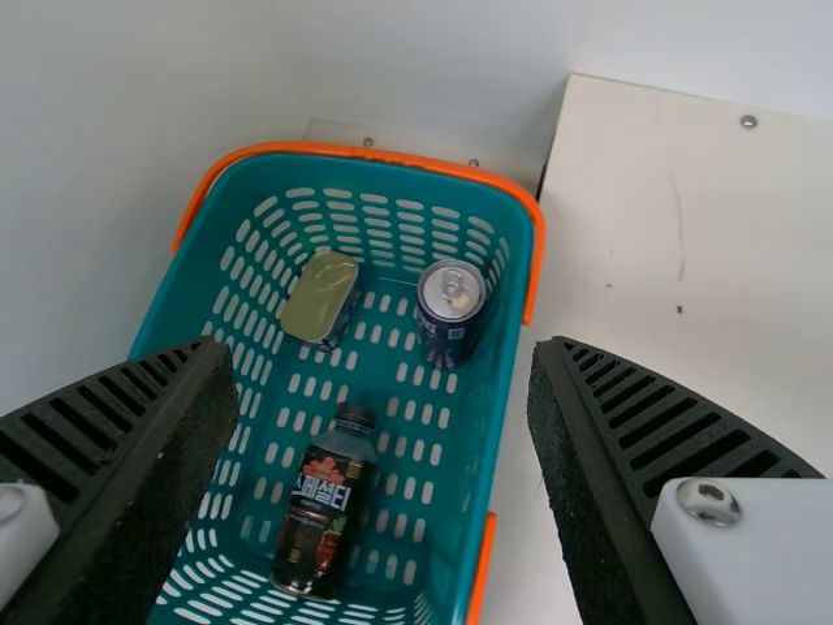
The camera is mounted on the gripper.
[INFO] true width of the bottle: 6.2cm
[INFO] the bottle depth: 42.8cm
